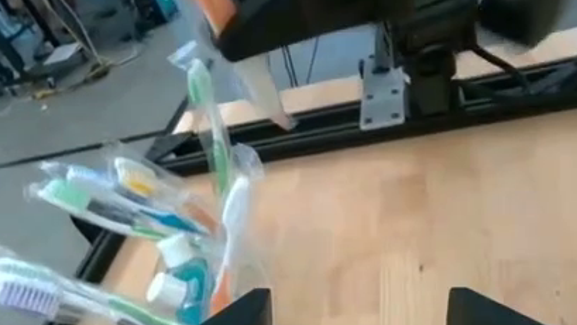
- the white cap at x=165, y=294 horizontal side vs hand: Left.
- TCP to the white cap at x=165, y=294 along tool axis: 183 mm.
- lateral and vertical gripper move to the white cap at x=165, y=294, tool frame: 114 mm to the left, 98 mm down.
